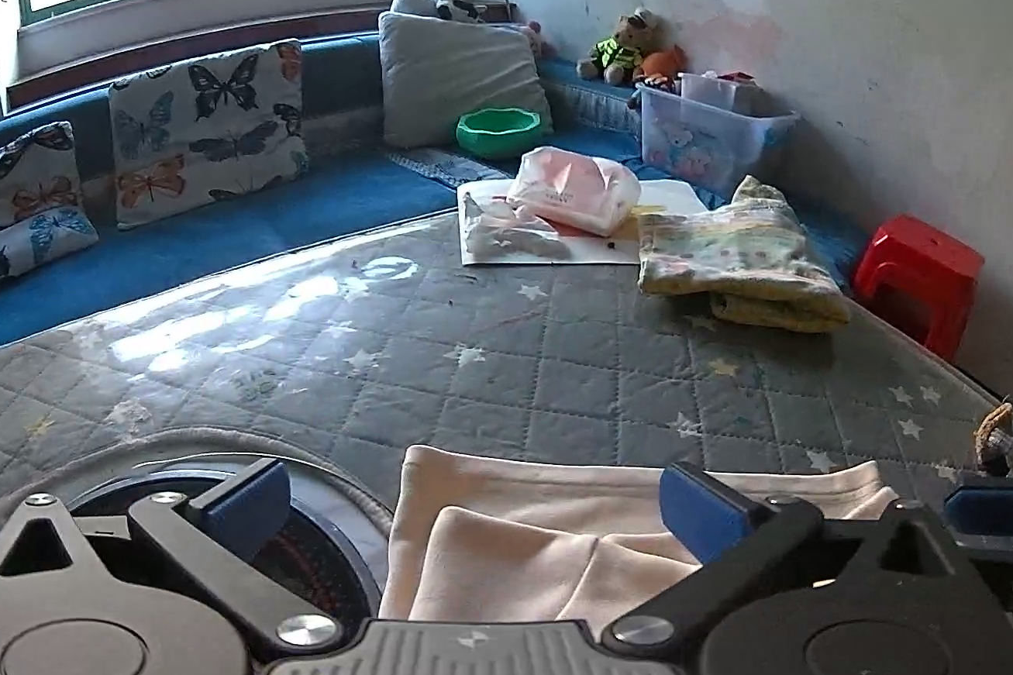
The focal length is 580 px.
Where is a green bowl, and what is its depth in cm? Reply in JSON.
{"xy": [487, 132], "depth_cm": 160.2}
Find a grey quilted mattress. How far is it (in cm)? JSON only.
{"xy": [358, 349], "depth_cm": 41.0}
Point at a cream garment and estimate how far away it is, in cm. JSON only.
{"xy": [492, 541], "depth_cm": 23.7}
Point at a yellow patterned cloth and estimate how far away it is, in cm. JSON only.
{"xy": [745, 251], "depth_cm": 47.7}
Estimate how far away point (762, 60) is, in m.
1.444
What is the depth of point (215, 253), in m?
1.233
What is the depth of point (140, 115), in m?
1.368
